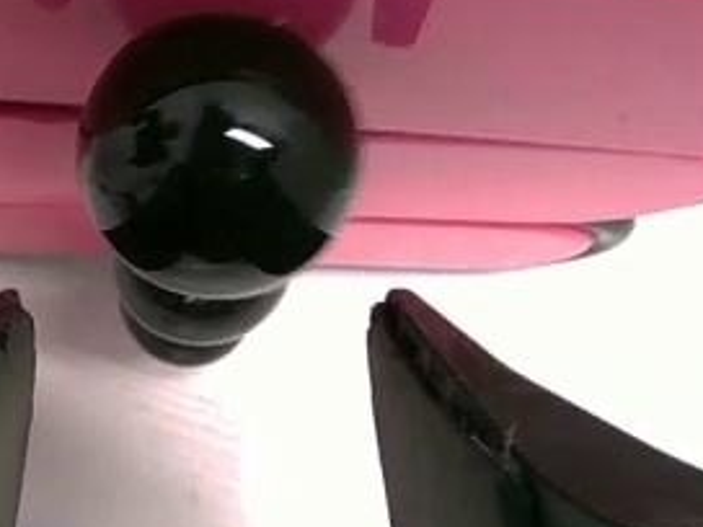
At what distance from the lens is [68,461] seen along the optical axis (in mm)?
241

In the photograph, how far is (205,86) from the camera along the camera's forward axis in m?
0.095

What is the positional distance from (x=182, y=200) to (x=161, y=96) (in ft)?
0.034

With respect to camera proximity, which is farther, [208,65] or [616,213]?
[616,213]

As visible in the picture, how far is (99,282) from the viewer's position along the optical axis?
25.0 centimetres

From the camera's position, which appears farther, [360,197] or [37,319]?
[37,319]

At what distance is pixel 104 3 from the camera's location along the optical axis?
0.097 m

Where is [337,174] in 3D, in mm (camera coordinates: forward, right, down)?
(104, -2, -9)

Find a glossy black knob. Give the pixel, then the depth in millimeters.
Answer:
[220, 145], 96 millimeters

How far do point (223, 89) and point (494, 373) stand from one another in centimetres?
4.3

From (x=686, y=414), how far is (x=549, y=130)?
0.518ft

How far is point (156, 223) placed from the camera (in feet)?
0.329

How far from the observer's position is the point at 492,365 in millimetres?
117

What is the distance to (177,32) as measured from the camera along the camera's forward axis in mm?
98

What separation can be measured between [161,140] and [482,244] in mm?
144

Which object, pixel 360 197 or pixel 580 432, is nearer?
pixel 580 432

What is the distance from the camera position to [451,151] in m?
0.153

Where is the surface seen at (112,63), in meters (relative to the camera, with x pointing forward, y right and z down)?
(0.101, -0.025, -0.021)
